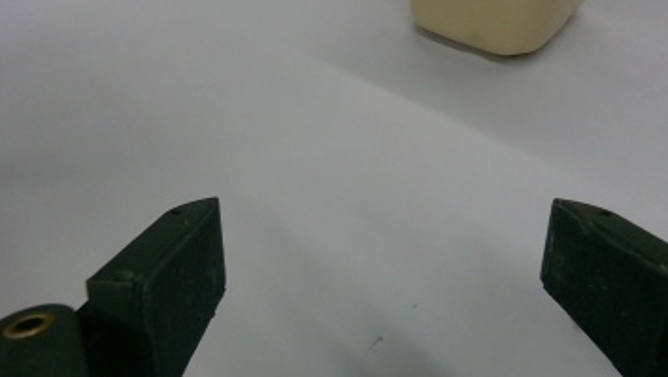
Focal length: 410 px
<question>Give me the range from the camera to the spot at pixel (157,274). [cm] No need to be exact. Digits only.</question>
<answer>7</answer>
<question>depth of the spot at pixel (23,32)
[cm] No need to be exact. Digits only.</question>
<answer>33</answer>
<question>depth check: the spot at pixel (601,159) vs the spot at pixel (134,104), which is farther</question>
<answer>spot at pixel (134,104)</answer>
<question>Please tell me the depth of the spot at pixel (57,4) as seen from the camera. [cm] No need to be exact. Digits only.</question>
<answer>35</answer>
